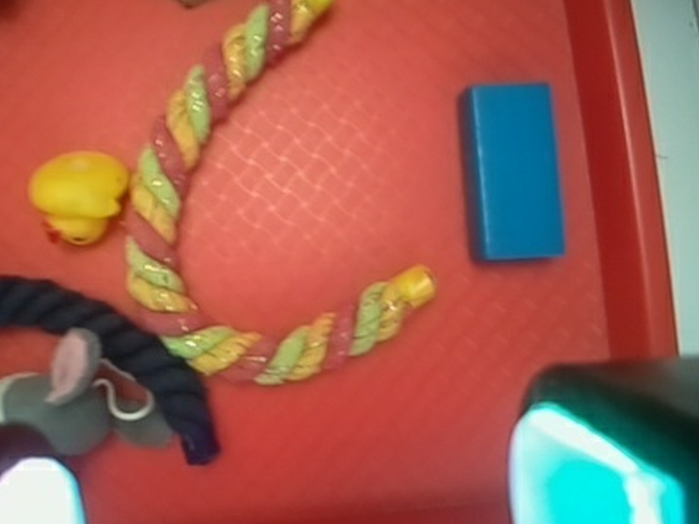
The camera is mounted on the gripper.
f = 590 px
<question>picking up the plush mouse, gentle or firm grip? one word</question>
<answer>gentle</answer>
<question>The point at (x=371, y=421) and the blue block at (x=514, y=170): distance?</question>
<answer>4.2 in</answer>
<question>distance camera the point at (x=396, y=202)</question>
<answer>8.9 in</answer>
<question>Give me the depth of the point at (x=371, y=400).</question>
<answer>8.8 in</answer>
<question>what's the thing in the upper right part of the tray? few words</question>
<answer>a blue rectangular block</answer>
<question>Is the blue block at (x=514, y=170) nearer than 4 in to the camera or not? Write 1 for yes and 0 for no.</question>
<answer>0</answer>
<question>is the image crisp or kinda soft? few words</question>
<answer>a bit soft and blurry</answer>
